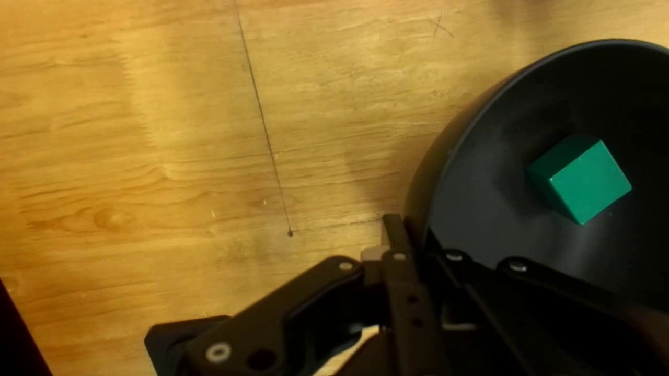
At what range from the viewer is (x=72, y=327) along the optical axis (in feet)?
0.966

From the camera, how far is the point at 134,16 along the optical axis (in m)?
0.221

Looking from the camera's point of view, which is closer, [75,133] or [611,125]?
[611,125]

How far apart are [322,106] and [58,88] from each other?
0.530 ft

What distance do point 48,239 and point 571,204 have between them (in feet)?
1.084

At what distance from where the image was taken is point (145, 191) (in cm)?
26.0

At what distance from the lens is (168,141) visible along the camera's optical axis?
248 millimetres

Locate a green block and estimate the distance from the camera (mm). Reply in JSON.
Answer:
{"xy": [590, 183], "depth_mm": 192}

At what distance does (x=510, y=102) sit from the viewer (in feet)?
0.598

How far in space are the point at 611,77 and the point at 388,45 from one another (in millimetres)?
116

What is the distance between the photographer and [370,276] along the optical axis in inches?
4.84

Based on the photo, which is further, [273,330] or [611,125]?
[611,125]

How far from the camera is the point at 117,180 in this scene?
0.840ft

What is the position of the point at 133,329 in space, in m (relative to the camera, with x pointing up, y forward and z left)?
(-0.108, 0.298, 0.157)

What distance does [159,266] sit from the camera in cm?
28.0

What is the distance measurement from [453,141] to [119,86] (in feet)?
0.670

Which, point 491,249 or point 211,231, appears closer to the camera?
point 491,249

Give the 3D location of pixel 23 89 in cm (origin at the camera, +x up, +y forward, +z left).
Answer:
(6.2, 23.4, 19.1)
